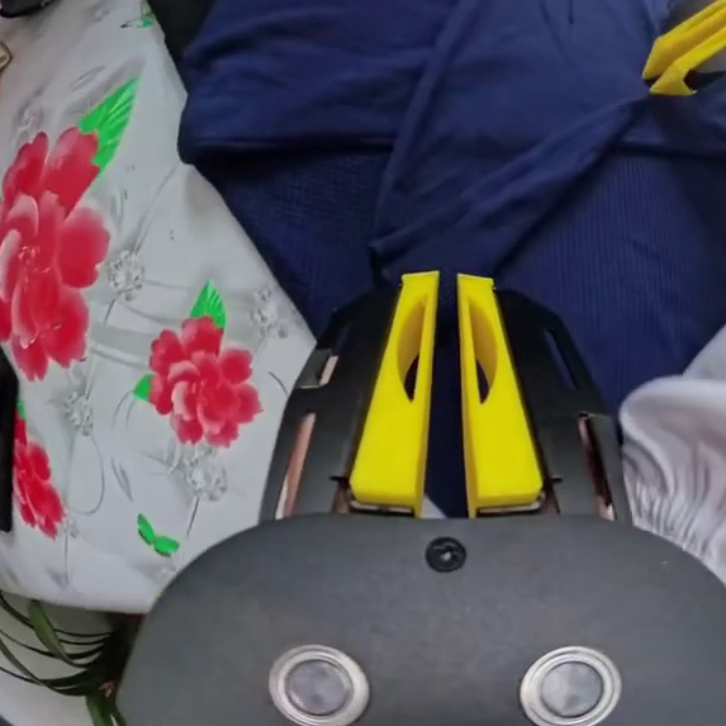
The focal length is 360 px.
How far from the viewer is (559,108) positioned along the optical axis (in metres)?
0.14

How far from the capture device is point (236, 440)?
0.20m

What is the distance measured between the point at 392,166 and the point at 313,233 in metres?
0.05

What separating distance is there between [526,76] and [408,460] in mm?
211

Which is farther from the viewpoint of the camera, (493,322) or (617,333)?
(617,333)

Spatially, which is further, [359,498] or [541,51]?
[541,51]

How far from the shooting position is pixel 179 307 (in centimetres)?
19.2

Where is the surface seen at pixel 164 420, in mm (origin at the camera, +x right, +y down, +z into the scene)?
(-119, 38, 202)

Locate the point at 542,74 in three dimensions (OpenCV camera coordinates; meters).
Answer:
(0.098, -0.166, 0.141)

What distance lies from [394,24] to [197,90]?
0.12 metres

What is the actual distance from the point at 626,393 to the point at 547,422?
0.14 metres

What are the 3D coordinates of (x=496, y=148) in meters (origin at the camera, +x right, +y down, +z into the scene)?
(0.067, -0.112, 0.155)

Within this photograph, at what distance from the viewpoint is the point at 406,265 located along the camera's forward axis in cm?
16.9

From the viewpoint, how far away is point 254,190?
0.571ft

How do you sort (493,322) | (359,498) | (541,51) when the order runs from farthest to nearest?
(541,51)
(493,322)
(359,498)

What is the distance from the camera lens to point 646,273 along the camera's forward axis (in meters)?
0.15

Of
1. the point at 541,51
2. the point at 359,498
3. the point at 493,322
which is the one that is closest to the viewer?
the point at 359,498

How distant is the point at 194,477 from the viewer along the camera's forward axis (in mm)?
203

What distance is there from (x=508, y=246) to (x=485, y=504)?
138 millimetres

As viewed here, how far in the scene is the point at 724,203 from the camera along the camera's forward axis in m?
0.14

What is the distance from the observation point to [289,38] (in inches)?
6.07

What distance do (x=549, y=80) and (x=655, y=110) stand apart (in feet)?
0.27
